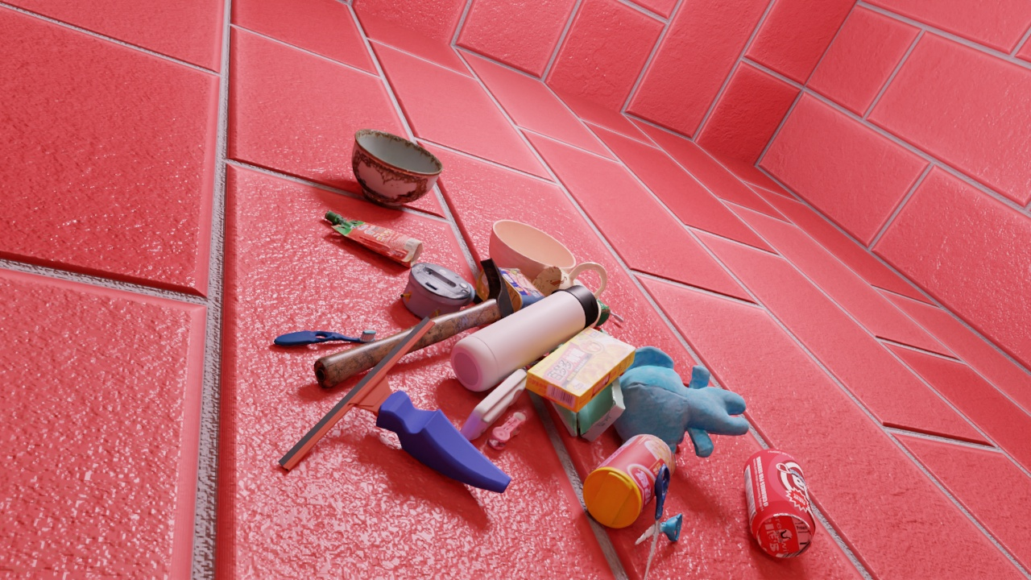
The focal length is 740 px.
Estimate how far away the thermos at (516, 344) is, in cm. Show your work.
Edge pixels: (454, 373), (597, 301)
True size across the view ≈ 21.1 cm
Size in the image = √((597 − 454)² + (373 − 301)²) = 160 px
Distance = focal length × true size / size in the image = 740 × 21.1 / 160 = 97.6 cm
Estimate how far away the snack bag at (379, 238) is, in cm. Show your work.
Edge pixels: (324, 217), (422, 252)
True size across the view ≈ 15.6 cm
Size in the image = √((422 − 324)² + (252 − 217)²) = 104 px
Distance = focal length × true size / size in the image = 740 × 15.6 / 104 = 111.0 cm
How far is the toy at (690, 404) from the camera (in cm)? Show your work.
Edge pixels: (621, 392), (748, 422)
True size across the view ≈ 17.4 cm
Size in the image = √((748 − 621)² + (422 − 392)²) = 130 px
Distance = focal length × true size / size in the image = 740 × 17.4 / 130 = 99.0 cm
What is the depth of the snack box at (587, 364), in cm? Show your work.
Edge pixels: (525, 388), (635, 348)
True size across the view ≈ 14.6 cm
Size in the image = √((635 − 525)² + (388 − 348)²) = 117 px
Distance = focal length × true size / size in the image = 740 × 14.6 / 117 = 92.3 cm
